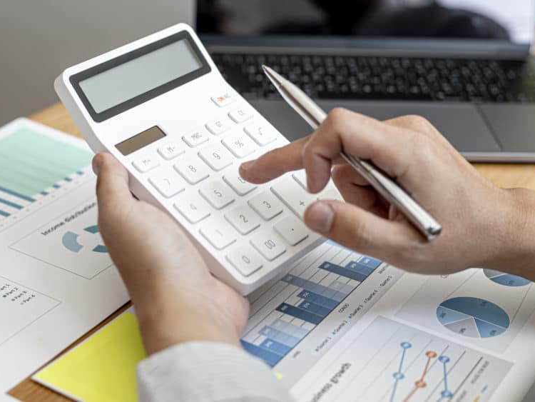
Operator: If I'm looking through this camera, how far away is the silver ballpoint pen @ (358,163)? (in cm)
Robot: 55.4cm.
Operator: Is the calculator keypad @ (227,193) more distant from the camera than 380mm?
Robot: Yes.
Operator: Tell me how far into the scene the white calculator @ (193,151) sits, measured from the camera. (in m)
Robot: 0.602m.
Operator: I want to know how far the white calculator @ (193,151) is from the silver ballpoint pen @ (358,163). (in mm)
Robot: 99mm.
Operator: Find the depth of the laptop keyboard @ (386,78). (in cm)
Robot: 81.9cm.
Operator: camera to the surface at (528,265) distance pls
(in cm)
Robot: 57.6cm.
